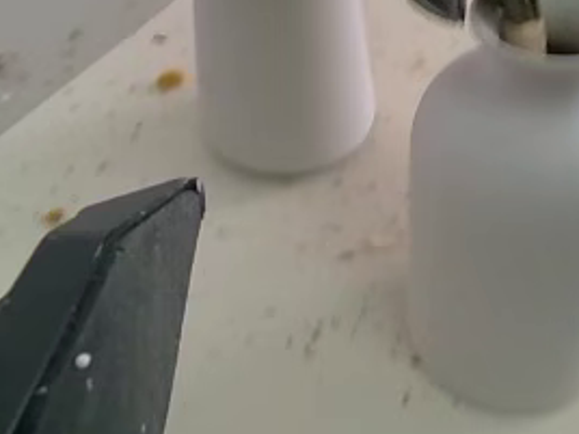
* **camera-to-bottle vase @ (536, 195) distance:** 22.9 centimetres.
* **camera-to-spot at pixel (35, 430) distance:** 6.4 centimetres.
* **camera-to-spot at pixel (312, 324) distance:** 32.9 centimetres.
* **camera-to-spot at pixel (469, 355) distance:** 27.9 centimetres.
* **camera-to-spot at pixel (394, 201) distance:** 37.1 centimetres.
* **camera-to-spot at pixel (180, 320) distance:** 10.0 centimetres.
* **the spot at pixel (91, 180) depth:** 39.4 centimetres.
